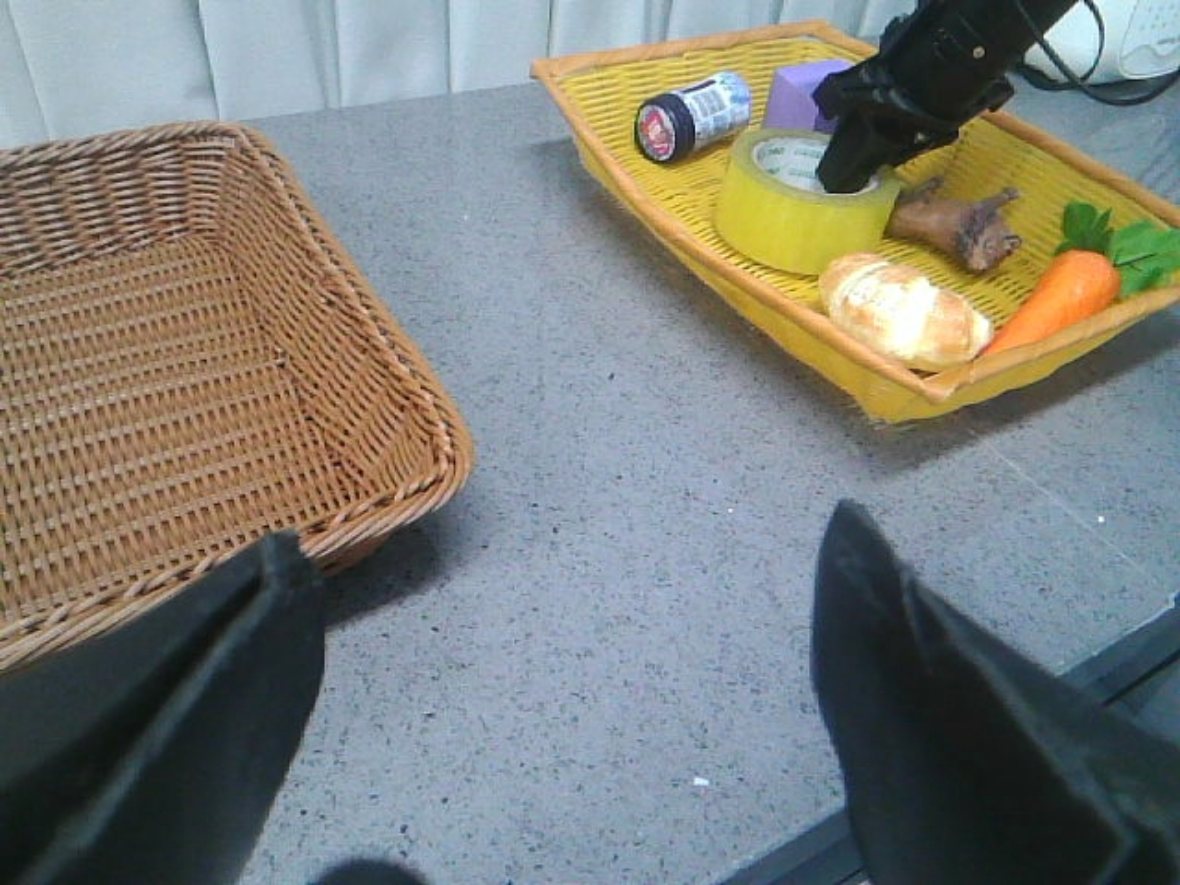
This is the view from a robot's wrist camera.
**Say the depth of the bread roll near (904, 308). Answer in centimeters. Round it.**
Approximately 47 cm

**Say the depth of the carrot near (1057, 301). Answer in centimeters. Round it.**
Approximately 51 cm

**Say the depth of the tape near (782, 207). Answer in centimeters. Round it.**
Approximately 55 cm

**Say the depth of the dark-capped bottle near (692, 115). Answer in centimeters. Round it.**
Approximately 65 cm

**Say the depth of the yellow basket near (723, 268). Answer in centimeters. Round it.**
Approximately 48 cm

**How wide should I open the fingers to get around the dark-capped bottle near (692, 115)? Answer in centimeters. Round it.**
Approximately 4 cm

